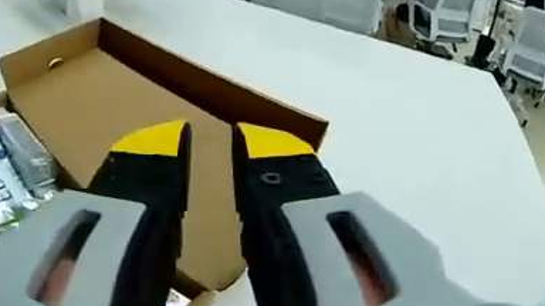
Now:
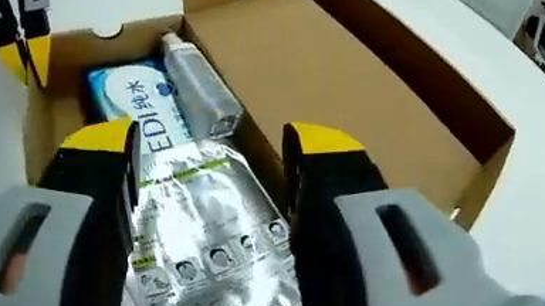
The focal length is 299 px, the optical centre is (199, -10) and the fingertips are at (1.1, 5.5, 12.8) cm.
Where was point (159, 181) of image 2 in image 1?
out of view
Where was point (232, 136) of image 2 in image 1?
[55, 182]
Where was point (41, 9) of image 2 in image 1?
out of view
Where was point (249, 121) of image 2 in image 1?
[63, 169]
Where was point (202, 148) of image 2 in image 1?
[33, 194]
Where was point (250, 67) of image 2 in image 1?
[62, 125]
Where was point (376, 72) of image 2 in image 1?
[175, 108]
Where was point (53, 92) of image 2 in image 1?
out of view
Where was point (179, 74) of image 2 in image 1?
[6, 139]
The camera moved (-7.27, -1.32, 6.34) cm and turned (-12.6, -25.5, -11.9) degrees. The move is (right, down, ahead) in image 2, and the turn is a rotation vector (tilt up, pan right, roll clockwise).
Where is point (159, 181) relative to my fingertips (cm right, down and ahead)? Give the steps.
In image 1: out of view, so can't triangulate
Depth by eye ≈ 16.9 cm
Right of the camera ≈ -2.7 cm
Down from the camera ≈ 12.8 cm
Offset = (right, down, depth) - fingertips = (-2.7, 12.8, 16.9) - (1.1, 5.5, 12.8) = (-3.8, 7.3, 4.1) cm
Would closing now pinch that exact spot? no
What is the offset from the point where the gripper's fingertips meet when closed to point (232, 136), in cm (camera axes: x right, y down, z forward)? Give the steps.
In image 1: (55, 182)
Lens distortion: too large to triangulate
Depth by eye ≈ 21.1 cm
Right of the camera ≈ 2.5 cm
Down from the camera ≈ 11.4 cm
Offset = (right, down, depth) - fingertips = (2.5, 11.4, 21.1) - (1.1, 5.5, 12.8) = (1.4, 5.9, 8.3) cm
Would closing now pinch that exact spot? no
